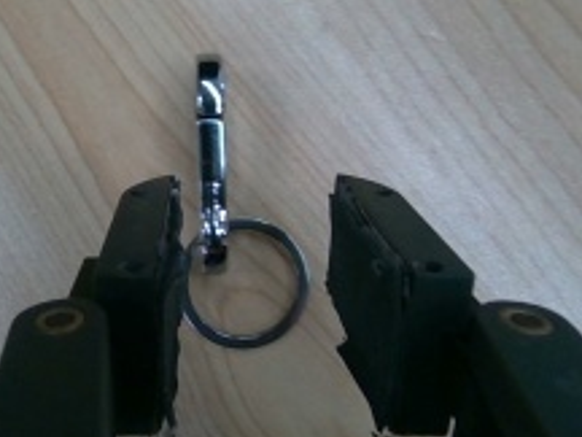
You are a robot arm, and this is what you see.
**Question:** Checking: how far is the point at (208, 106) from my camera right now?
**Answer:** Close to 13.2 cm.

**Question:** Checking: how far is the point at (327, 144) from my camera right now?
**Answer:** Close to 14.1 cm.

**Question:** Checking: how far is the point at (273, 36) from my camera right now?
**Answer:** Close to 14.2 cm.

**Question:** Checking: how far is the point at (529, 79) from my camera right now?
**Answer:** Close to 14.5 cm.

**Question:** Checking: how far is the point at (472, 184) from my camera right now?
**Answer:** Close to 14.2 cm.

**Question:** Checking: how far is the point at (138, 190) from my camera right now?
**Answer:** Close to 9.8 cm.

